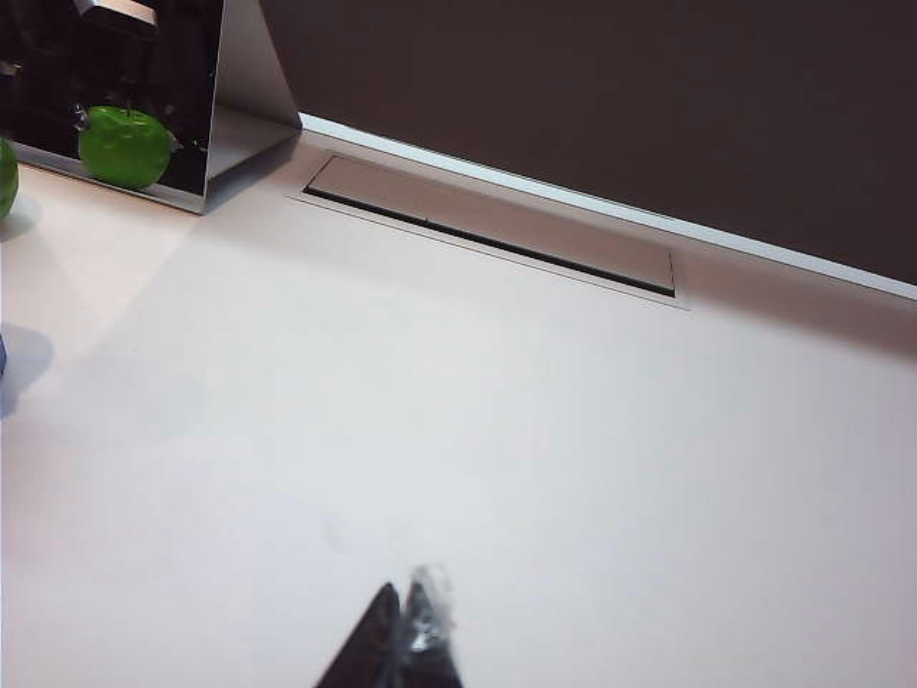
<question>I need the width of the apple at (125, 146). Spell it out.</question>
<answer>Seventy-seven millimetres</answer>
